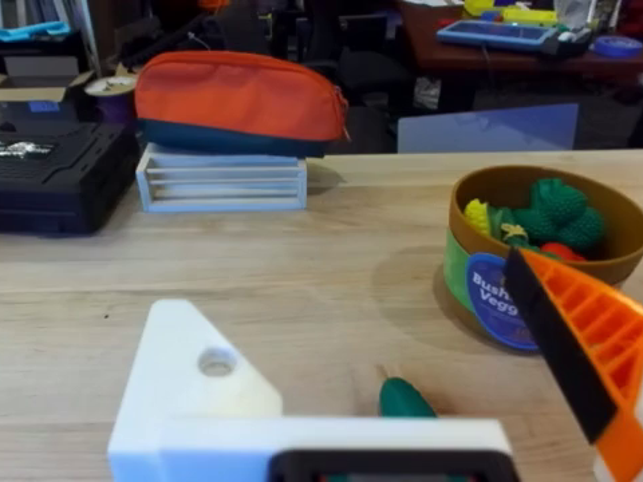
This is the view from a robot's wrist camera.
Along the optical axis, the orange pouch @ (236, 97) is offset behind the bucket @ (484, 287) by 143 mm.
The spot at pixel (217, 226) lies at roughly 517 mm from the camera.
The camera is separated from the spot at pixel (322, 405) by 342 mm.
Of the white tray @ (223, 177) and the dark green vegetable @ (406, 396), the more distant from the viewpoint is the white tray.
